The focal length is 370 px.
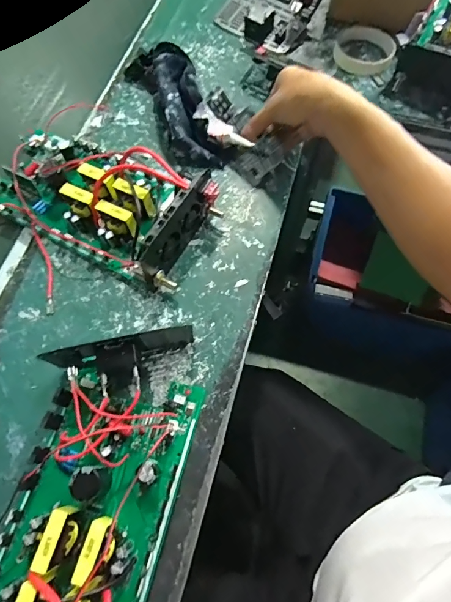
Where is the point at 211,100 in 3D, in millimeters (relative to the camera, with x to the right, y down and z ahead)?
(-19, -268, 495)

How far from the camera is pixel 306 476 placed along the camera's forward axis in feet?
1.60

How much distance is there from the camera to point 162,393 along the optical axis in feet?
1.20

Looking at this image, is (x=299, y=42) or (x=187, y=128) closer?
(x=187, y=128)

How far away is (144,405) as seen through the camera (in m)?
0.36

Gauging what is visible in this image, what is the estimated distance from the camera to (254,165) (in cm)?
46.7

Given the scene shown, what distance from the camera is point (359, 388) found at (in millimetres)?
1067

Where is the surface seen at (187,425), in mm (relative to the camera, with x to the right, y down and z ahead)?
(-36, 119, 354)

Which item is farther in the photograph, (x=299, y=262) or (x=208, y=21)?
(x=299, y=262)

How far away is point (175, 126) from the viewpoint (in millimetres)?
444

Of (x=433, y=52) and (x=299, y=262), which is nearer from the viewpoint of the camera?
(x=433, y=52)

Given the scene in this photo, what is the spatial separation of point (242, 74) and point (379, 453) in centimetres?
57.6

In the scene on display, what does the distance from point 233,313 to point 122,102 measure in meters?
0.34

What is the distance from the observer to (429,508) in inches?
14.63

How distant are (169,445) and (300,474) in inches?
9.09

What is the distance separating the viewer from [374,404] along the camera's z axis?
1032 millimetres

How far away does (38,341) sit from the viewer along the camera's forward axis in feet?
1.26

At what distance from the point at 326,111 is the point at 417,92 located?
0.819 ft

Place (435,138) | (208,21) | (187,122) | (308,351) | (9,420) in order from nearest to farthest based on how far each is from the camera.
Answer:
(9,420)
(187,122)
(435,138)
(208,21)
(308,351)

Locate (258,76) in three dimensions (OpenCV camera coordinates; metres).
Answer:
(0.047, -0.324, 0.537)

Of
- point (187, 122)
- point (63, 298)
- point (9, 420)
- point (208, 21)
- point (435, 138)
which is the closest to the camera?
point (9, 420)

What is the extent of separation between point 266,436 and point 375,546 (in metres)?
0.20

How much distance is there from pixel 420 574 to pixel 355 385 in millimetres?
817
